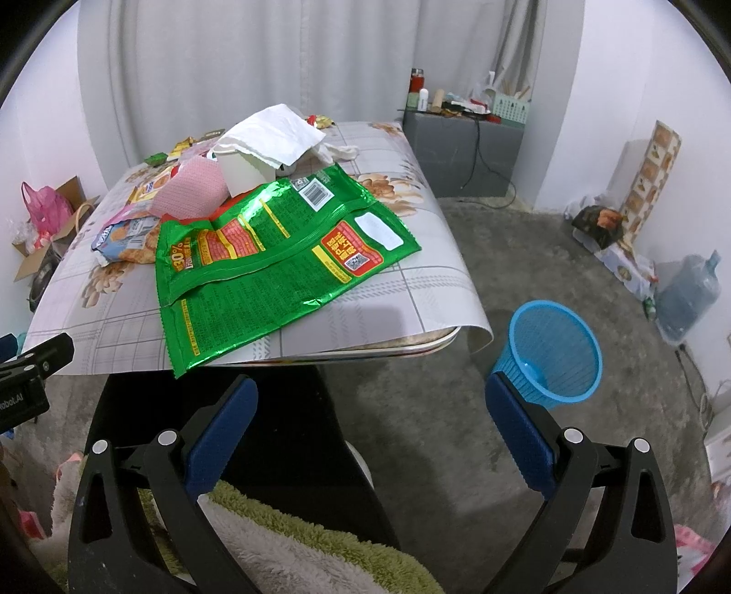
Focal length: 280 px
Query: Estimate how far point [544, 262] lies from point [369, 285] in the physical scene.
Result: around 103.9 cm
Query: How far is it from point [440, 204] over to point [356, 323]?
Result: around 113.1 cm
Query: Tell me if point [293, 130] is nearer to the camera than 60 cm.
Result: yes
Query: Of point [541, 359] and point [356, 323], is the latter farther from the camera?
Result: no
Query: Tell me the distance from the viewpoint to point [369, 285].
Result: around 23.5 cm
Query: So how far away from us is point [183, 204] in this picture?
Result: around 25.8 cm
